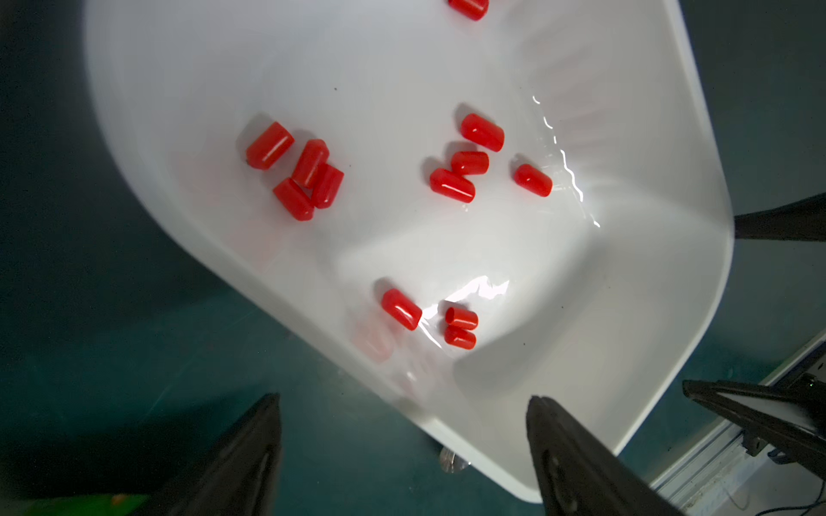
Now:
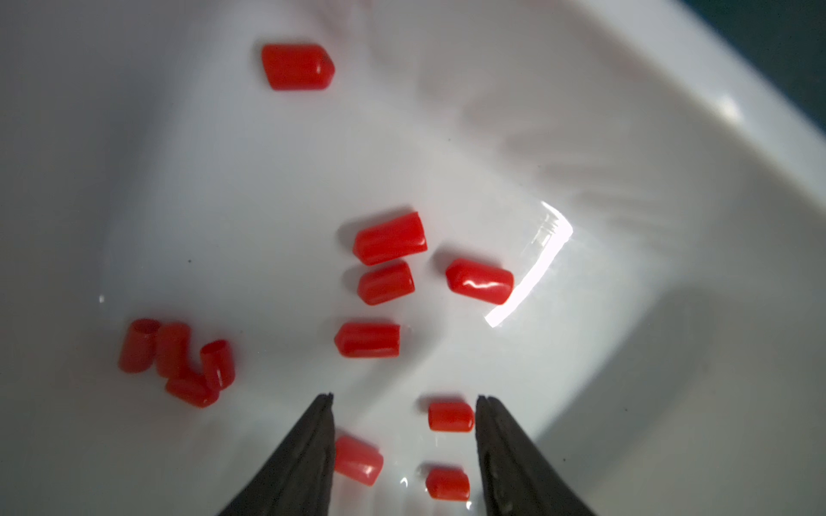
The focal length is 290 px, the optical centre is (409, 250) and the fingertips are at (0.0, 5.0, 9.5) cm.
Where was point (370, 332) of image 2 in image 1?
[456, 181]
